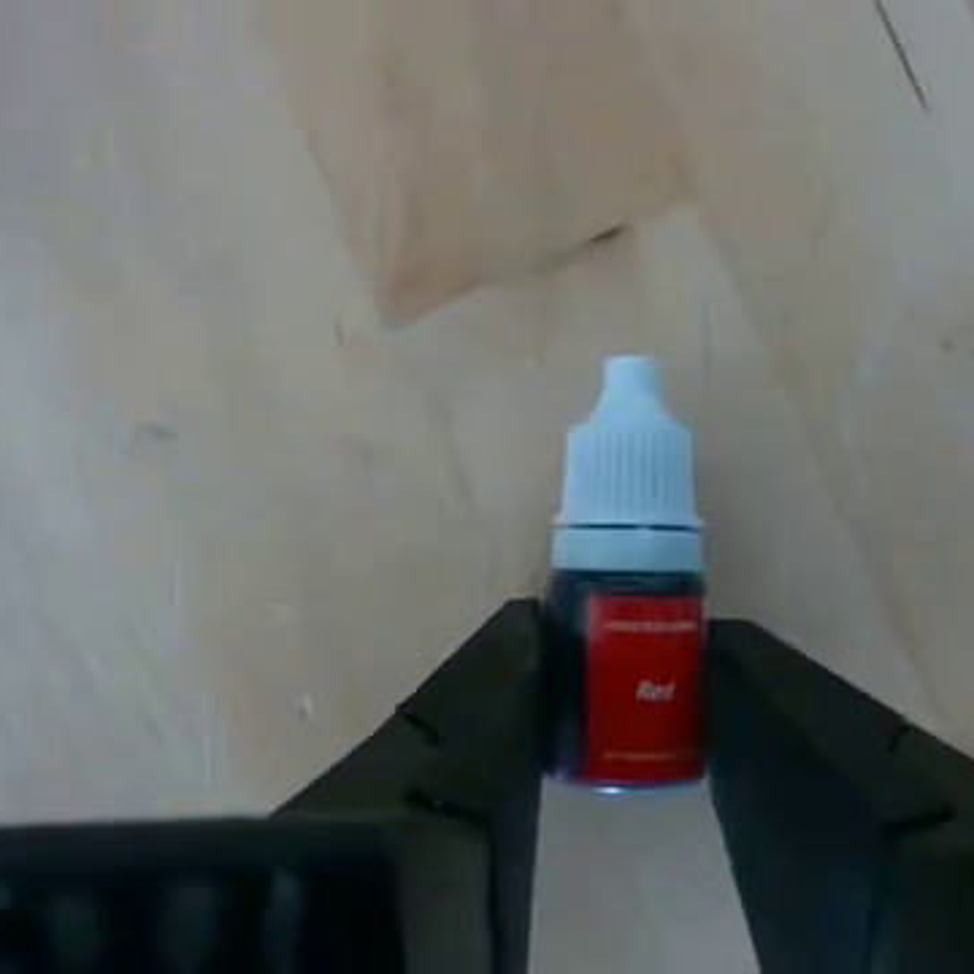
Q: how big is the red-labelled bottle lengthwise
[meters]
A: 0.050
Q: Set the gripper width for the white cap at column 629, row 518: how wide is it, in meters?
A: 0.014
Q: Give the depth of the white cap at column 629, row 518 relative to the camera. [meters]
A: 0.096
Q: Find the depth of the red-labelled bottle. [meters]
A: 0.092
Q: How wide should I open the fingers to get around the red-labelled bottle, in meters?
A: 0.016
